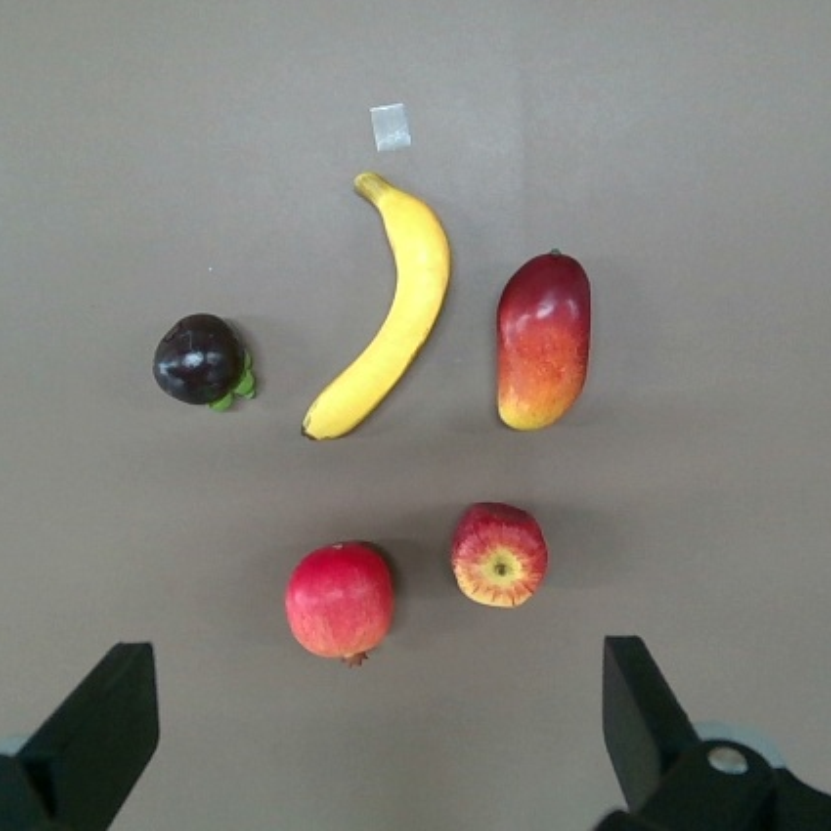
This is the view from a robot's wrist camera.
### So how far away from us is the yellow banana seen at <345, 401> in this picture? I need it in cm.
52.3 cm

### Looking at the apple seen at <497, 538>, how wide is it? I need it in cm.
6.5 cm

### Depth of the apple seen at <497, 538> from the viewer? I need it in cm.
51.2 cm

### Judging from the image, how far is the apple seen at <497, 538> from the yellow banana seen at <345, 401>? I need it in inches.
5.5 in

